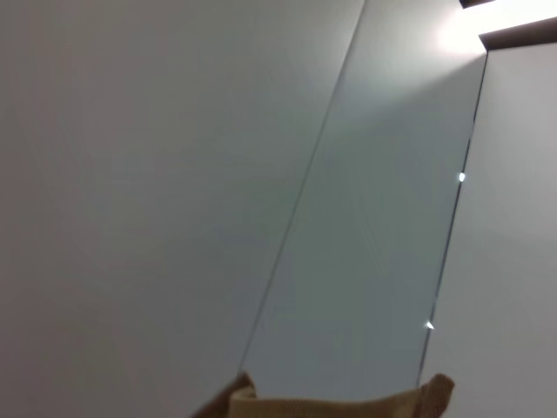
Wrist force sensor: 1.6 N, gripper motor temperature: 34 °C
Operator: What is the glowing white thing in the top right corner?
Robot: It looks like a bright light.
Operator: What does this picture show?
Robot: It shows plain grey panels with thin lines between them, a bright light in the top right corner, and a tan shape at the bottom edge.
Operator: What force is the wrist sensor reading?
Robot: 1.6 N
Operator: Is pixel column 520, row 394 further back in the scene than the bright strip at column 487, row 22?
Robot: no
Operator: Pixel column 362, row 124 vs pixel column 98, row 172, which is nearer the lens?
Robot: pixel column 98, row 172
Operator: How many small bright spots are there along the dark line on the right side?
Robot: Two bright spots.
